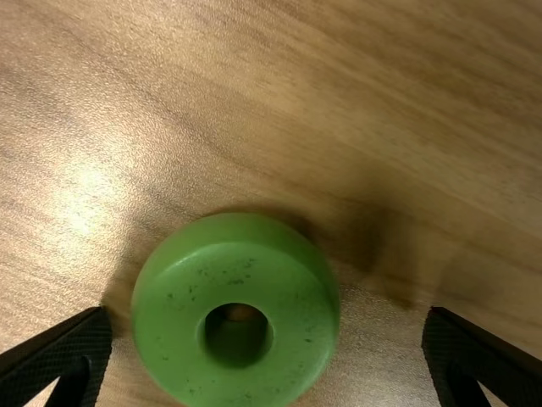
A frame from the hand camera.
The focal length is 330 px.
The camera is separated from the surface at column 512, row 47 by 3.2 in.
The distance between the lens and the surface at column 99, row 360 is 3.5 in.
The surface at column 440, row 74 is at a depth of 3.3 in.
